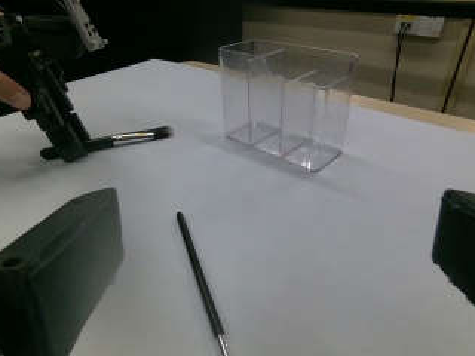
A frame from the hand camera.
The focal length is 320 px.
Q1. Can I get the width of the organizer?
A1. Roughly 13.1 cm.

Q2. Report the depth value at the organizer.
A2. Roughly 28.5 cm.

